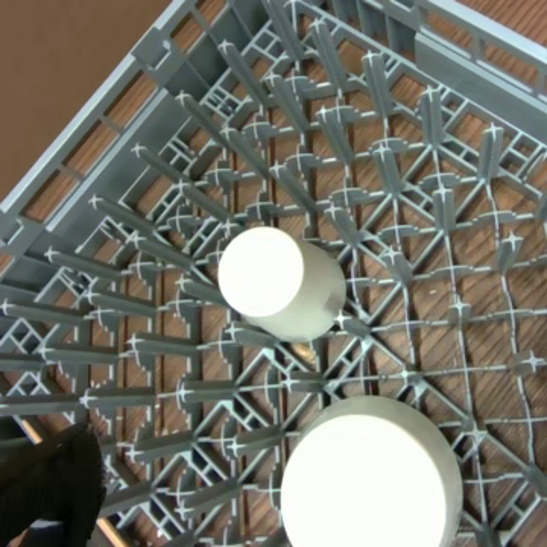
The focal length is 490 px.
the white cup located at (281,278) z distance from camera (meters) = 0.30
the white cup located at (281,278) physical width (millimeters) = 60
